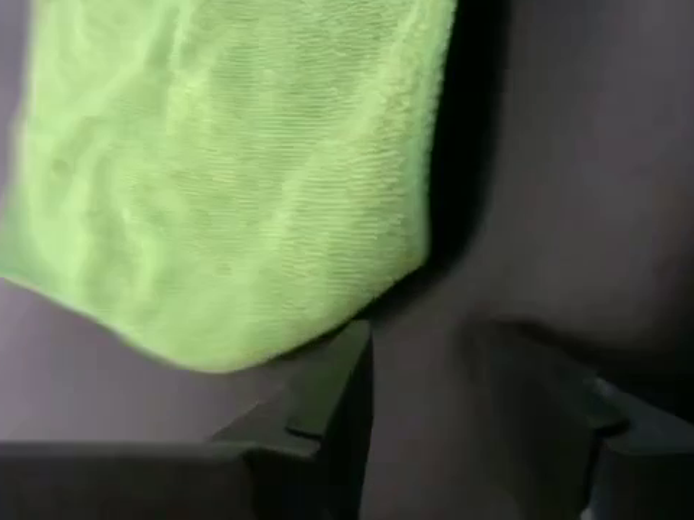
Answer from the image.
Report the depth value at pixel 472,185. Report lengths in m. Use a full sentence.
Along the camera's viewing axis, pixel 472,185 is 0.110 m out.

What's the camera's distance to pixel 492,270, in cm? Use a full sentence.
Pixel 492,270 has a depth from the camera of 10.8 cm.

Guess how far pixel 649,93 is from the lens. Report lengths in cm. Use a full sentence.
Looking through the camera, pixel 649,93 is about 9.0 cm away.

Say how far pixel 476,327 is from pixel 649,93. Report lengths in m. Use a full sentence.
The distance of pixel 476,327 from pixel 649,93 is about 0.061 m.

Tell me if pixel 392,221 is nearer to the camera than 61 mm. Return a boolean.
False

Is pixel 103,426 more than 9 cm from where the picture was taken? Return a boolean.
True

